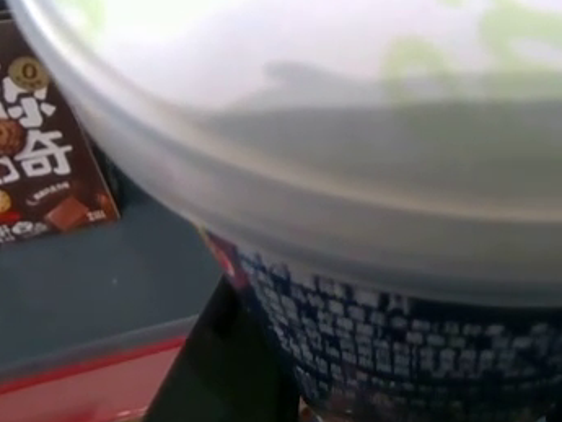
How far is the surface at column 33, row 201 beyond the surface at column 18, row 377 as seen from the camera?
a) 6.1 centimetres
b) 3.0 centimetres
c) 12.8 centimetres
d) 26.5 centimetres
a)
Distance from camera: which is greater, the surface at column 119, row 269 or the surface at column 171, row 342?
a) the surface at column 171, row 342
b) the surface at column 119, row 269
b)
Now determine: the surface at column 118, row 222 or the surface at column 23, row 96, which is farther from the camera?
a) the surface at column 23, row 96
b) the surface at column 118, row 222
b)
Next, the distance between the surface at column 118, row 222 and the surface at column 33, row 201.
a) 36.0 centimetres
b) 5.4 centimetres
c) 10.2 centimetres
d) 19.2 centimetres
b)
